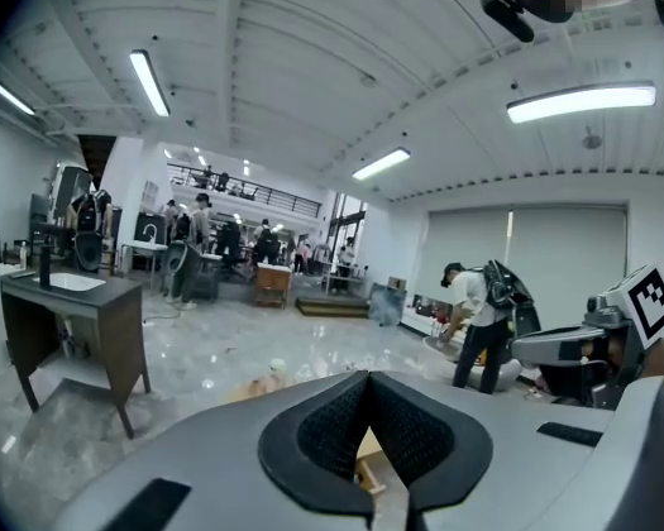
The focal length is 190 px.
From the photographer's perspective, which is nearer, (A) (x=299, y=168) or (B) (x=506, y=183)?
(B) (x=506, y=183)

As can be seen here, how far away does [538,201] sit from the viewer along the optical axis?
1.722m

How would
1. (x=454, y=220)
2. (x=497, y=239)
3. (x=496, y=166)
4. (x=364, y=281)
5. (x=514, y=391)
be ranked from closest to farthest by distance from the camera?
(x=514, y=391)
(x=496, y=166)
(x=497, y=239)
(x=454, y=220)
(x=364, y=281)

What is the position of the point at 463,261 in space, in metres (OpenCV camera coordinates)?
(2.290, -0.105, 2.883)

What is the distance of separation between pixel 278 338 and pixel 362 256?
3.508 m

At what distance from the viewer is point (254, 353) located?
1852 millimetres

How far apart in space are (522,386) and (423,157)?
3502mm

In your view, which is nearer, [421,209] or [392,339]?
[392,339]

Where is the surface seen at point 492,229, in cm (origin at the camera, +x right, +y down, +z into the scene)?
(258.7, -64.1, 246.2)

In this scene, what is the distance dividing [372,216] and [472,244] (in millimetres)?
2936

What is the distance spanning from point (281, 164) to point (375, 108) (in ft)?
7.201

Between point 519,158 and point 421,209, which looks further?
point 421,209

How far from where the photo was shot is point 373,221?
16.795ft

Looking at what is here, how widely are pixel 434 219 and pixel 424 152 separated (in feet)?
5.290

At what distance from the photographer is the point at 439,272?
3276 millimetres

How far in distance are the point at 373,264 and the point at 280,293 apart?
2409mm

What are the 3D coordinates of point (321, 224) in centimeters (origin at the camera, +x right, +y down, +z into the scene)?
(-43.5, -170.5, 795.3)

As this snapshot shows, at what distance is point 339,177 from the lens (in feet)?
12.805

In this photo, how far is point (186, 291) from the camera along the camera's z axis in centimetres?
270.6

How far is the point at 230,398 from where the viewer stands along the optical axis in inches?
26.09

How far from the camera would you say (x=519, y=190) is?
193.0 cm

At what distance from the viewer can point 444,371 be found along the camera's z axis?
1575 mm

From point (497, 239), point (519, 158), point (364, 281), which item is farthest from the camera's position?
point (364, 281)
